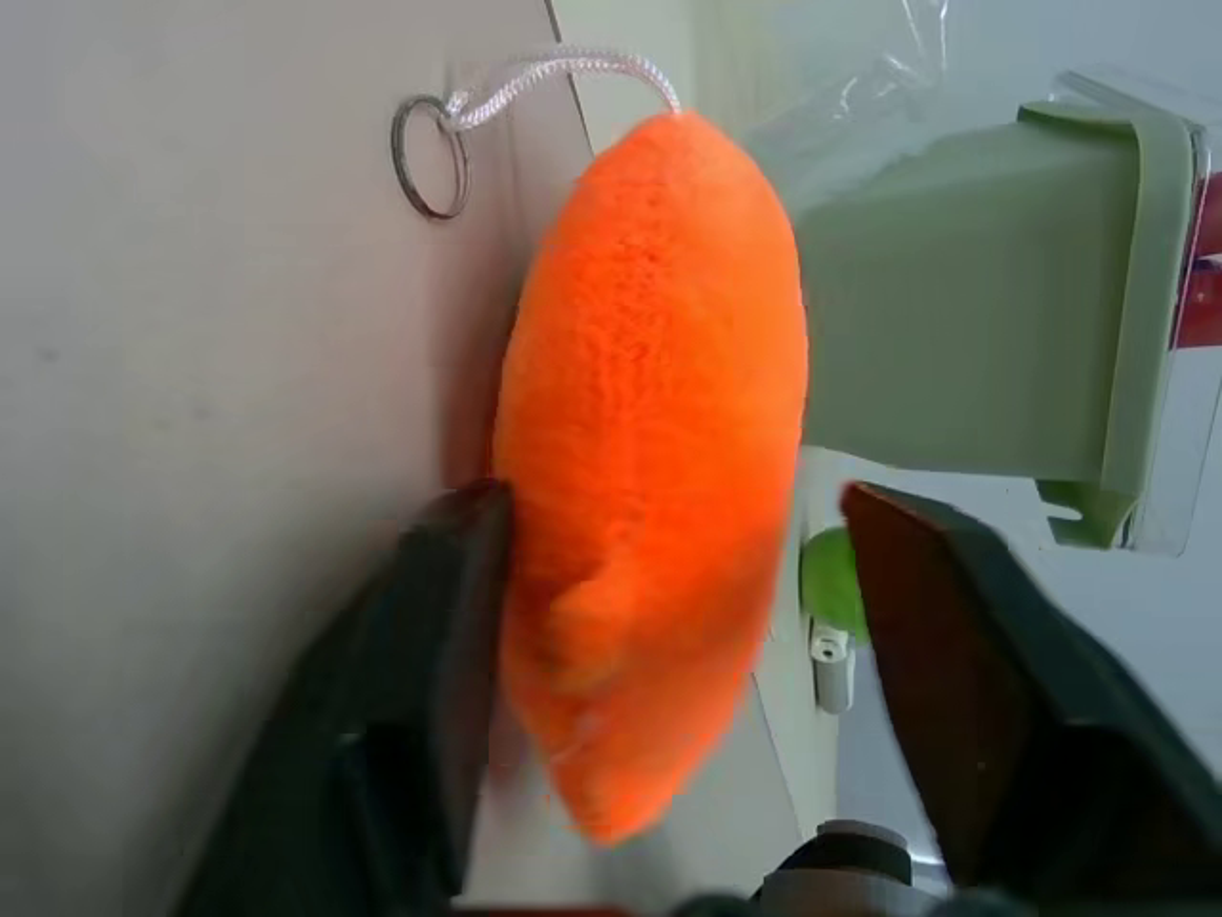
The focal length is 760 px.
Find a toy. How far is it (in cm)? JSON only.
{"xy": [648, 440], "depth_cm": 9.2}
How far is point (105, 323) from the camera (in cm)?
6.7
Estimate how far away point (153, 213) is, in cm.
7.1
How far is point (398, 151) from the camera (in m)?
0.107
